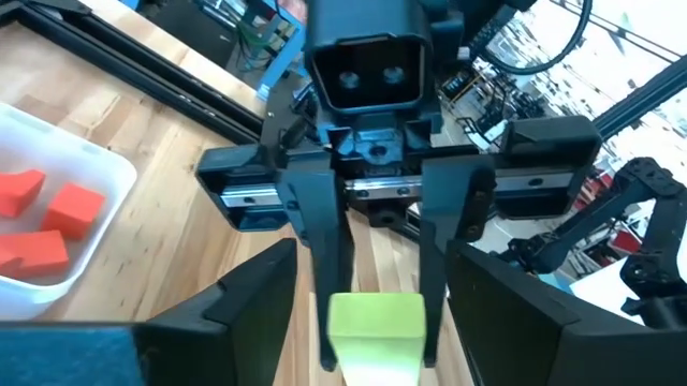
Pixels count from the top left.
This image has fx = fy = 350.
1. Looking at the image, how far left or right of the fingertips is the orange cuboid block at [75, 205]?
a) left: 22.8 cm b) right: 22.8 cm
a) left: 22.8 cm
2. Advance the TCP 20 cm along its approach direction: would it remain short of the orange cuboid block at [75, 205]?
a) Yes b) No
b) No
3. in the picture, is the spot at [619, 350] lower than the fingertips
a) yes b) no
a) yes
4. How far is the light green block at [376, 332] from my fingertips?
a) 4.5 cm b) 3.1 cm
b) 3.1 cm
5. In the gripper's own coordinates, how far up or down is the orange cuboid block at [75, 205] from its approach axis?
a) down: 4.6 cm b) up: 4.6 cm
a) down: 4.6 cm
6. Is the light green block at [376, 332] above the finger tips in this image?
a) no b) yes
a) no
